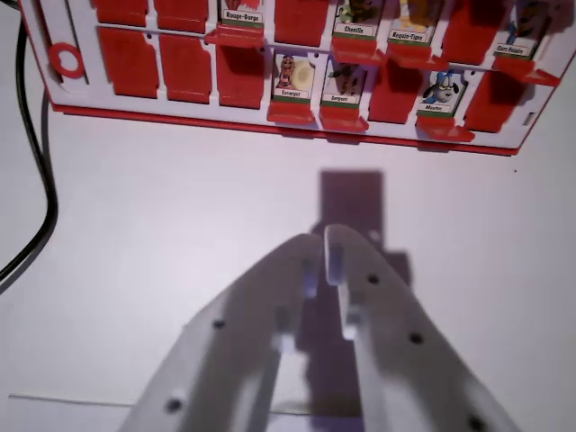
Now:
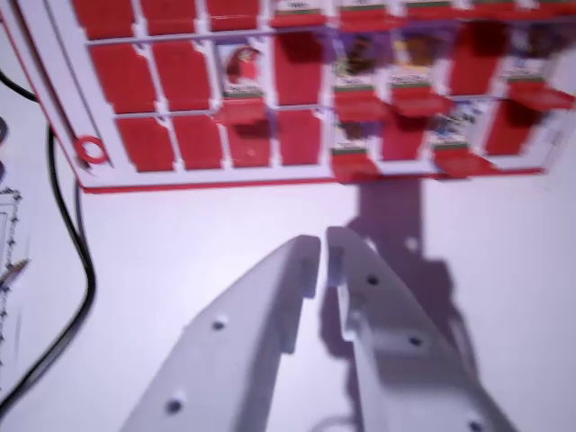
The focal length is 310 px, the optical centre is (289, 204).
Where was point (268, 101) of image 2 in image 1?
[266, 34]
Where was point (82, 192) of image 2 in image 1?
[51, 108]
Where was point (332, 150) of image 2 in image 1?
[323, 102]
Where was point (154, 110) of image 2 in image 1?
[143, 24]
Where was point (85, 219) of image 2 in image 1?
[50, 139]
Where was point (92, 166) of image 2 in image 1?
[65, 79]
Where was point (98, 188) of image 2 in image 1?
[69, 107]
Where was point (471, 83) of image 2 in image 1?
[464, 51]
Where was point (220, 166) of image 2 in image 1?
[206, 101]
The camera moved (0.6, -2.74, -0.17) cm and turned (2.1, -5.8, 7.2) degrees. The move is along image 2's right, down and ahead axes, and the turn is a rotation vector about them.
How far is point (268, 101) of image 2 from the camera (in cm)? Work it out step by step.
In image 1: (266, 34)
Lens distortion: small
With the camera's turn undone = (266, 34) rotated by (-2.1, 5.8, -7.2) degrees = (278, 52)
Shift in y = 52 − 101 = -49 px
Pixels from centre = 52 − 204 = -152 px
Depth = (focal length × move down − pixels from centre × move ahead) / shift = (310 × (-2.74) − (-152) × (-0.17)) / (-49) = (-849.4 − 25.84) / (-49) = -875.24 / (-49) = 17.9 cm
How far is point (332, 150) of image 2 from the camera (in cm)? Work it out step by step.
In image 1: (323, 102)
Lens distortion: small
With the camera's turn undone = (323, 102) rotated by (-2.1, 5.8, -7.2) degrees = (342, 108)
Shift in y = 108 − 150 = -42 px
Pixels from centre = 108 − 204 = -96 px
Depth = (focal length × move down − pixels from centre × move ahead) / shift = (310 × (-2.74) − (-96) × (-0.17)) / (-42) = (-849.4 − 16.32) / (-42) = -865.72 / (-42) = 20.6 cm
